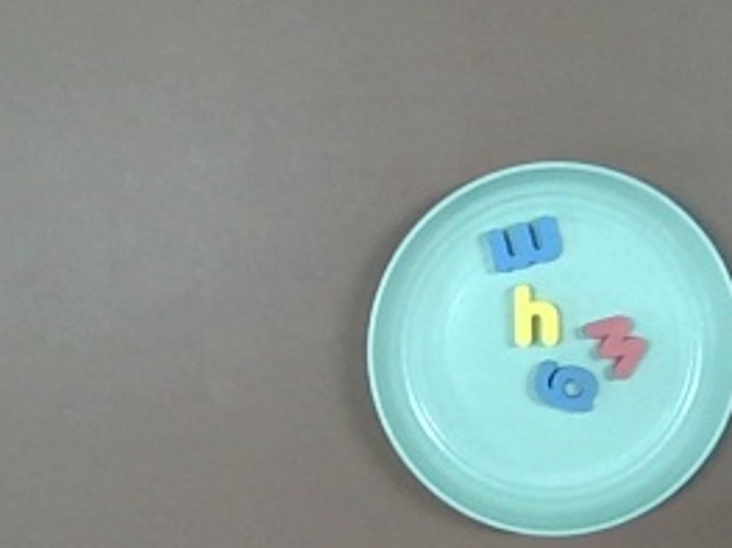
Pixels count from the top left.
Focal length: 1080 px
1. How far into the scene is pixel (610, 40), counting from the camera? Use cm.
Maybe 59.2 cm.
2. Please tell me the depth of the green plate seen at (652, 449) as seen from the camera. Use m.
0.582 m or so.
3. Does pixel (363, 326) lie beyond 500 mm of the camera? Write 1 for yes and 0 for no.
1
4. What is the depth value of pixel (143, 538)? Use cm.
Its depth is about 61.9 cm.
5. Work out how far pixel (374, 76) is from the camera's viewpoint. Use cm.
60.5 cm, roughly.
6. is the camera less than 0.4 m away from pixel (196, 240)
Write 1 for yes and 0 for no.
0
